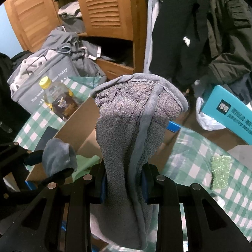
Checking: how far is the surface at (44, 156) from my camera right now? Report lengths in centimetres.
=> 13.9 centimetres
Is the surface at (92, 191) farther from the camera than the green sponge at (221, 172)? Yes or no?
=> no
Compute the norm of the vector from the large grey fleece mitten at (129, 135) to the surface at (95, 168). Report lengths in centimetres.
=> 4.0 centimetres
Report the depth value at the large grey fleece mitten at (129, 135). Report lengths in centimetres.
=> 9.6 centimetres
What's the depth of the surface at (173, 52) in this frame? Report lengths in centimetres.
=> 38.0 centimetres
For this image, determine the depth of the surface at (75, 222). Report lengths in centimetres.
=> 4.0 centimetres
